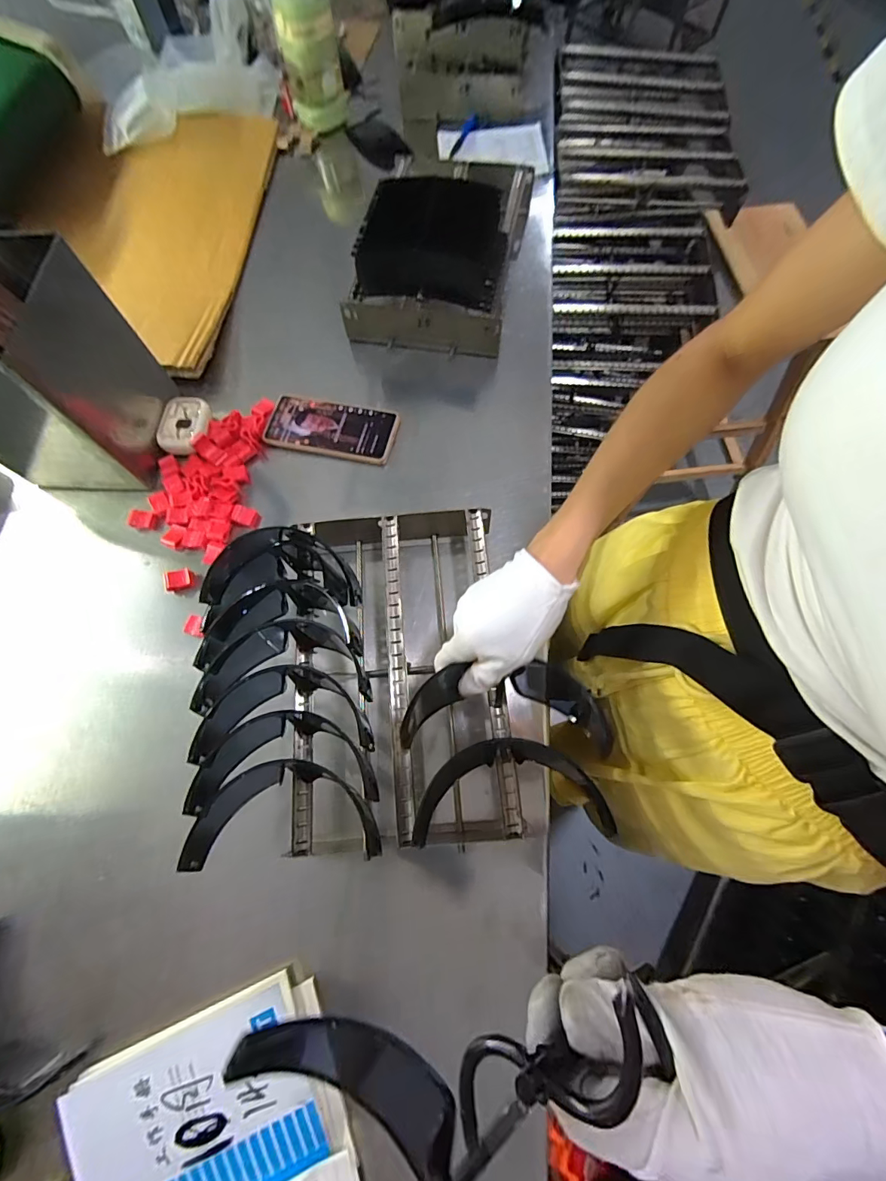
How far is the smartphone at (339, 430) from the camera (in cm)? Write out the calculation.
Edges: (269, 419), (394, 440)
Real size parallel to the image plane ≈ 16.0 cm
Size in the image = √((394 - 269)² + (440 - 419)²) = 127 px
Focal length ≈ 450 px
Depth = focal length × real size / size in the image = 450 × 16.0 / 127 = 56.7 cm
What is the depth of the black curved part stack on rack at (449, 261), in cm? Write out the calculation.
Edges: (454, 163), (416, 351)
Real size parallel to the image plane ≈ 24.9 cm
Size in the image = √((454 - 416)² + (351 - 163)²) = 192 px
Depth = focal length × real size / size in the image = 450 × 24.9 / 192 = 58.4 cm
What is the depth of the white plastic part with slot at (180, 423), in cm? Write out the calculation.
Edges: (184, 397), (184, 456)
Real size parallel to the image plane ≈ 7.5 cm
Size in the image = 456 - 397 = 59 px
Depth = focal length × real size / size in the image = 450 × 7.5 / 59 = 57.2 cm
